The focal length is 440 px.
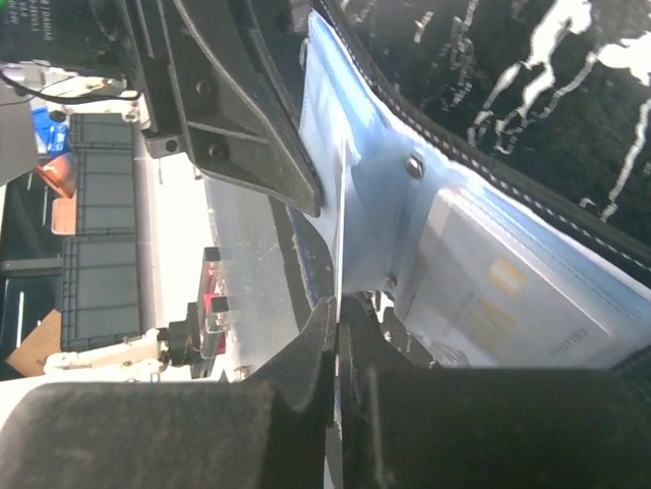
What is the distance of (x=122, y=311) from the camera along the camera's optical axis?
229.2 cm

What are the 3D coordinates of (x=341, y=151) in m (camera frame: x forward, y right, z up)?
(0.137, 0.005, 0.029)

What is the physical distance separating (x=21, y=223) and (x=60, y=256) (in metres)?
0.290

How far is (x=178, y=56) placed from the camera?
189mm

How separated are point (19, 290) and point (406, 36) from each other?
9.518 feet

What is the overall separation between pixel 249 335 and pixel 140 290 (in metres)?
1.922

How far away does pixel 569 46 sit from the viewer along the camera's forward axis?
140 mm

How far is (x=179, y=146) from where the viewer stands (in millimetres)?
219

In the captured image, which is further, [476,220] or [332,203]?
[332,203]

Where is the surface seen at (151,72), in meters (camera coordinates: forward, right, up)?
(0.205, -0.079, 0.078)

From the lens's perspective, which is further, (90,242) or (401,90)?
(90,242)

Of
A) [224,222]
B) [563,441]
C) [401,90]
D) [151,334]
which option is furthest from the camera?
[151,334]

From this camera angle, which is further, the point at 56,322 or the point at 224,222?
the point at 56,322

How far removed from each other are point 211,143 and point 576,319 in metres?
0.172

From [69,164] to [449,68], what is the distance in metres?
2.818

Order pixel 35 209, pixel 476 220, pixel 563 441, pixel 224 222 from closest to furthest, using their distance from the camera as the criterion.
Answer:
pixel 563 441 < pixel 476 220 < pixel 224 222 < pixel 35 209

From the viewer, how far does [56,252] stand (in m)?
2.570

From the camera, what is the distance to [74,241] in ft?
7.813

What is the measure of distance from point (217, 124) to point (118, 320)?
2.339 metres

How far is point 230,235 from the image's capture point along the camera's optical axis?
75.1cm

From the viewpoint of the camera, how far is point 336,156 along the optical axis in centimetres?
14.5

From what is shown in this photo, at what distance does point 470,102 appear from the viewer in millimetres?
185

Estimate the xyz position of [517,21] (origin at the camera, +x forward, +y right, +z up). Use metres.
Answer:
(0.159, 0.071, 0.082)
